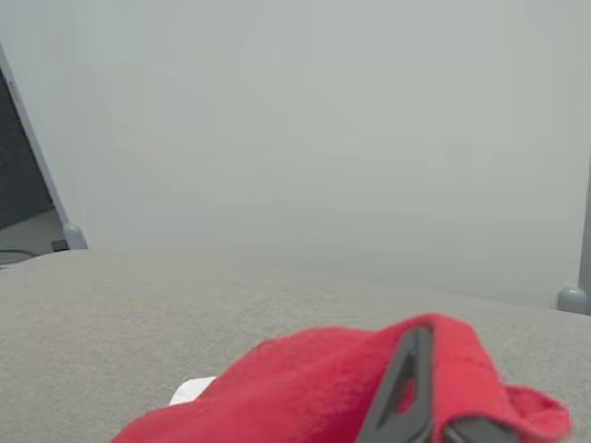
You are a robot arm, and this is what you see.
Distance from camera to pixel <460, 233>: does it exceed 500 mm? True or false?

true

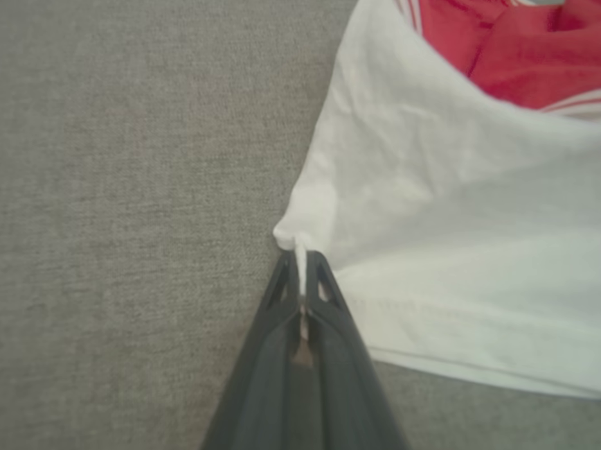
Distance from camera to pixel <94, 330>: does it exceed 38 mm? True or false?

true

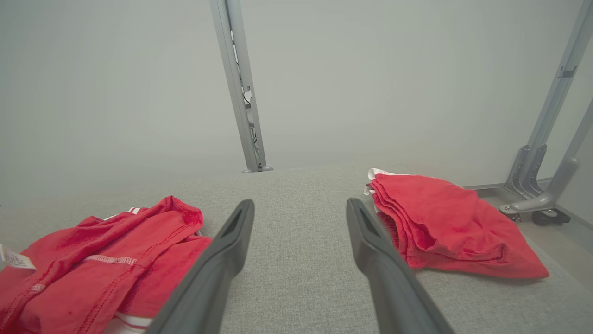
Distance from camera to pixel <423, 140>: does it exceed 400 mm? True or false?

true

